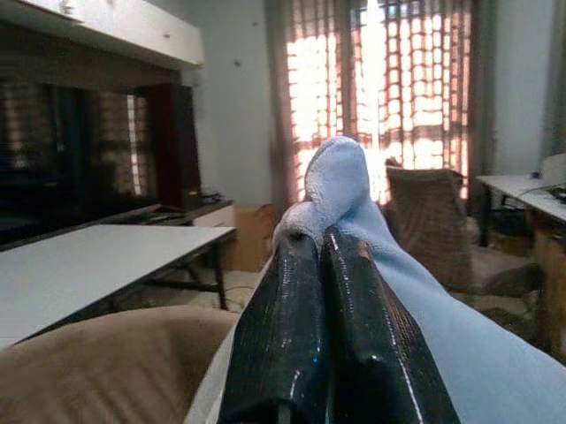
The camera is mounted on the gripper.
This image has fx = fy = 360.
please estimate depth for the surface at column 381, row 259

About 11.0 centimeters.

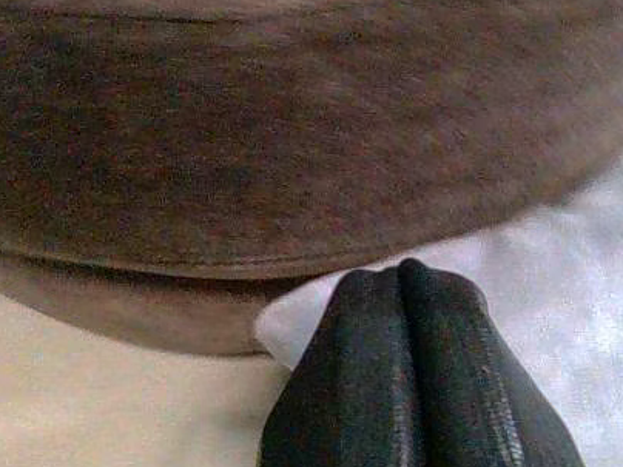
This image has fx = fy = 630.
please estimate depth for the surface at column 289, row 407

About 6.7 centimeters.

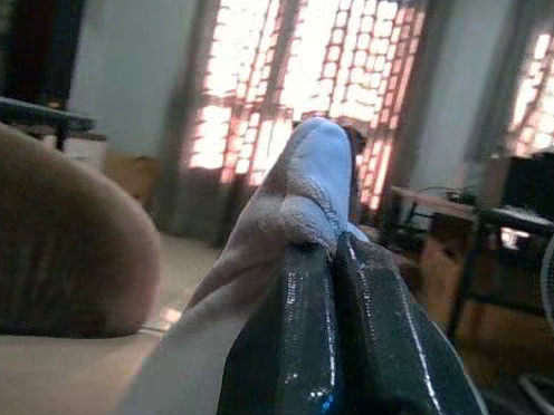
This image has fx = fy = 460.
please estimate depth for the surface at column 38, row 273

About 72.5 centimeters.

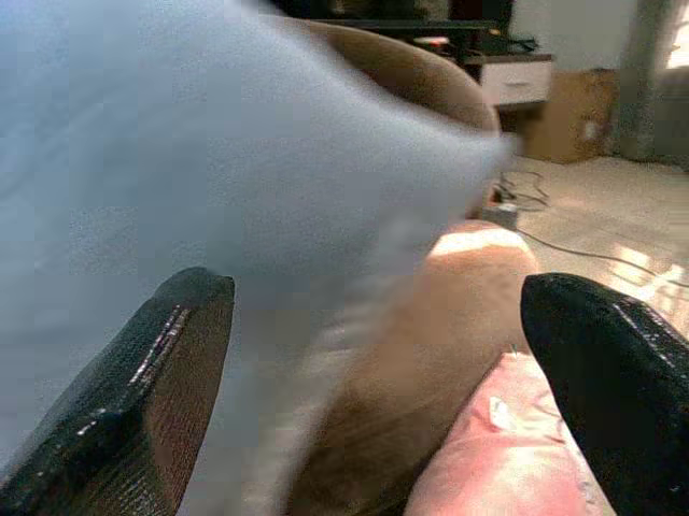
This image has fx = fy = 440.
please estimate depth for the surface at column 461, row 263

About 52.1 centimeters.

